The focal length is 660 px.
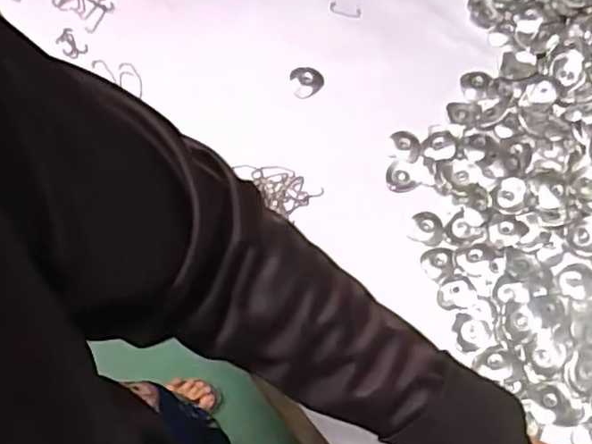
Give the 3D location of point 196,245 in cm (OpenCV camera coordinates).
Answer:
(-4.4, 1.2, 29.6)

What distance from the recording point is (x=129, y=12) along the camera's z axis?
31.04 inches

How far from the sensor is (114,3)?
791 mm

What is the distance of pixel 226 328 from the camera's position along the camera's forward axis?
13.53 inches

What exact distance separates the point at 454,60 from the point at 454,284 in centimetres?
26.6

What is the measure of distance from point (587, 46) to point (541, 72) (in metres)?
0.054

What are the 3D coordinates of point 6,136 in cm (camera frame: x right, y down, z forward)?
(-7.8, -2.2, 18.7)

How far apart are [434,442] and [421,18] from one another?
536mm

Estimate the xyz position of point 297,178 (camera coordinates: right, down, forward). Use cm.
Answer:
(0.2, -3.9, 66.6)

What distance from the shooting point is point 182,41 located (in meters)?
0.777

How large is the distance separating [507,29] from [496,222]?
9.54 inches

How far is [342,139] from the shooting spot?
0.697 metres

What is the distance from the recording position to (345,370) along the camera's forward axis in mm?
344

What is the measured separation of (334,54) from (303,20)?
0.055 m

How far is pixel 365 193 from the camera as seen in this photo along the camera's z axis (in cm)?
66.3

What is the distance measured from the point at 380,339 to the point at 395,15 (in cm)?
51.0

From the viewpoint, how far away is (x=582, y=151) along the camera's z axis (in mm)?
665

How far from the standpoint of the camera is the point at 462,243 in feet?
2.076
